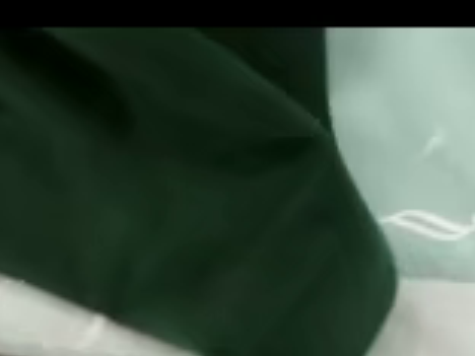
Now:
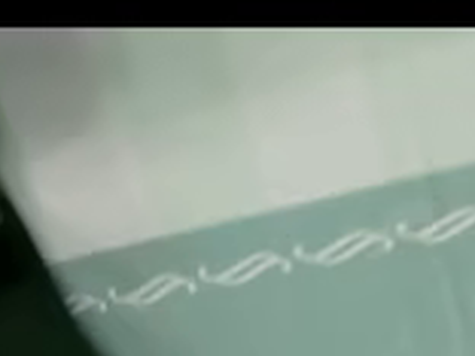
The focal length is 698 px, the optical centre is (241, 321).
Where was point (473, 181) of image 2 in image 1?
out of view
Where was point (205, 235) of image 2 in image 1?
out of view
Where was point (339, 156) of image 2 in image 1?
out of view
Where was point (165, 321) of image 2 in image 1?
out of view
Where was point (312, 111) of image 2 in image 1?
out of view
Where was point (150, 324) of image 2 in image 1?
out of view
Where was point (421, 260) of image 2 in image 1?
out of view
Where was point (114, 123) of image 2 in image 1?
out of view
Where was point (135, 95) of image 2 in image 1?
out of view
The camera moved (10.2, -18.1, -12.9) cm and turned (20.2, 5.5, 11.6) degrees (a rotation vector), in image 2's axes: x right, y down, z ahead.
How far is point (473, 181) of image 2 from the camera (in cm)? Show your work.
Match in image 1: out of view, so can't triangulate
Estimated depth ≈ 23.5 cm
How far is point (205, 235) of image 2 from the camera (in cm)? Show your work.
Match in image 1: out of view, so can't triangulate
Estimated depth ≈ 25.3 cm
